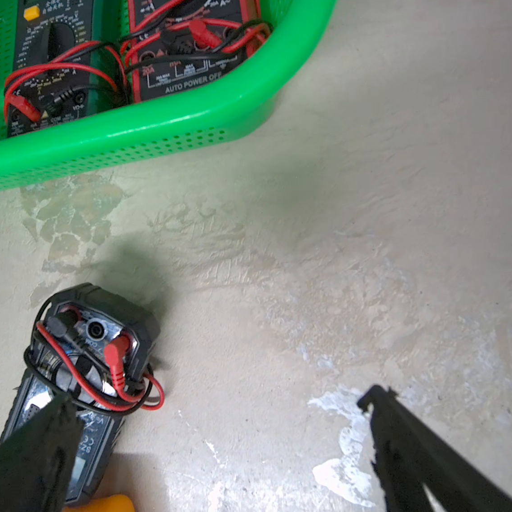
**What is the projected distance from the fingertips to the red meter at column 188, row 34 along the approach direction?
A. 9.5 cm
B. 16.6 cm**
B.

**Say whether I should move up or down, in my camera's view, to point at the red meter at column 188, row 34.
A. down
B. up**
B.

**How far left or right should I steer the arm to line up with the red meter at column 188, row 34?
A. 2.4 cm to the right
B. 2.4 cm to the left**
B.

